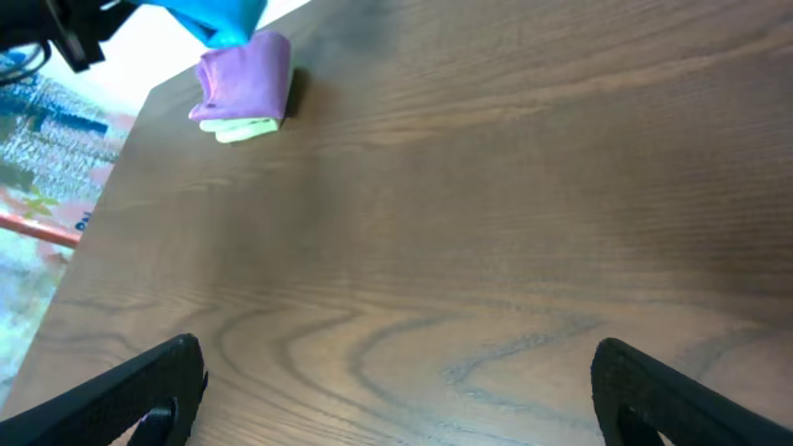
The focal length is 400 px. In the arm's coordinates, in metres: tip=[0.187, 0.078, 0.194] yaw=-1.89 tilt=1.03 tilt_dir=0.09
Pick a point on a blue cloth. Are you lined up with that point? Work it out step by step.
Blue cloth: pixel (218, 20)
Spot straight below the gripper: (577, 406)
Offset right in the image ≈ -0.209 m
Offset up in the image ≈ 0.315 m
Image right, in the arm's axes = (cos(yaw), sin(yaw)) = (cos(-1.89), sin(-1.89)) = (-0.314, -0.949)
Image up, in the arm's axes = (-sin(yaw), cos(yaw)) = (0.949, -0.314)
Move = offset right × image right + offset up × image up = -0.209 × (-0.314, -0.949) + 0.315 × (0.949, -0.314) = (0.365, 0.099) m
Goal = tip + move = (0.187, 0.078) + (0.365, 0.099) = (0.552, 0.177) m
Distance to move = √(0.365² + 0.099²) = 0.378 m
Lined up (within 0.02 m)? 0.378 ≥ 0.02, so no
